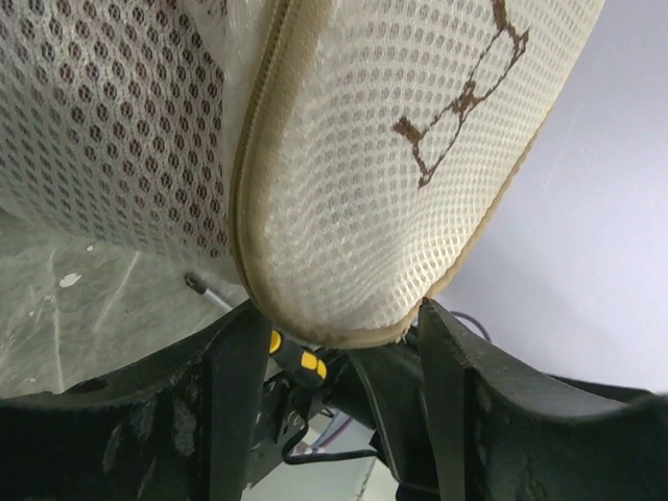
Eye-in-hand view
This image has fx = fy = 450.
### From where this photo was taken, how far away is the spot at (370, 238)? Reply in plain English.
Seen from the camera, the spot at (370, 238) lies at a depth of 12.4 centimetres.

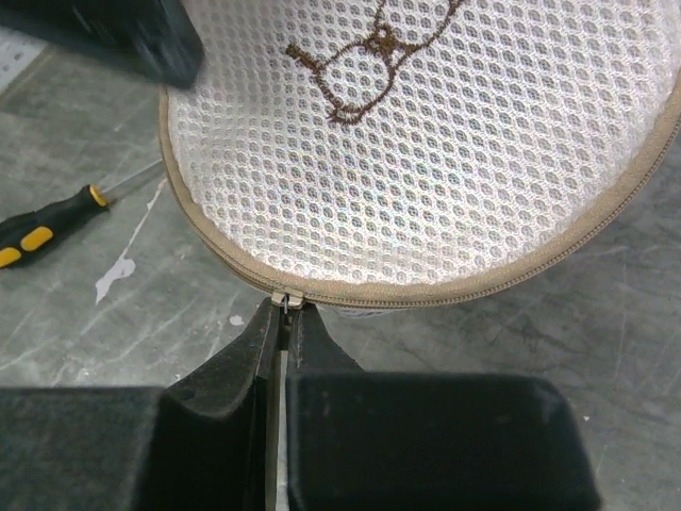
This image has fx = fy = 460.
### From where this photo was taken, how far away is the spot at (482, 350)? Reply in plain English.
Seen from the camera, the spot at (482, 350) lies at a depth of 24.9 centimetres.

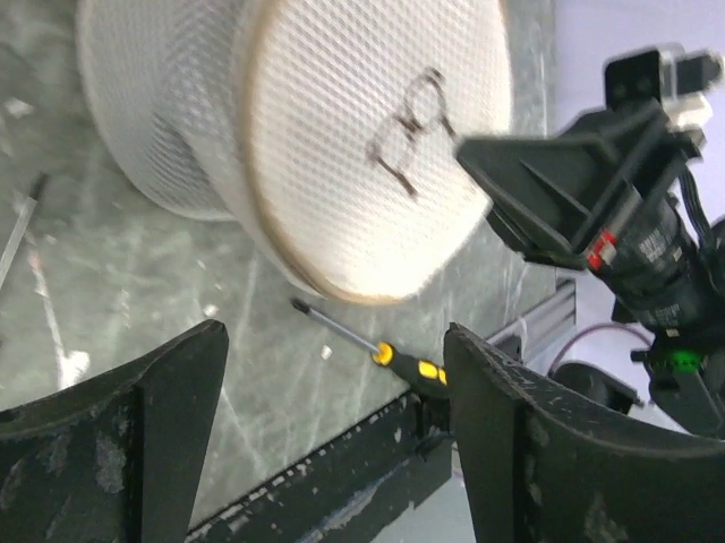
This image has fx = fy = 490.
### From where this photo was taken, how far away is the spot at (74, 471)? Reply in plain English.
Seen from the camera, the spot at (74, 471) lies at a depth of 6.7 centimetres.

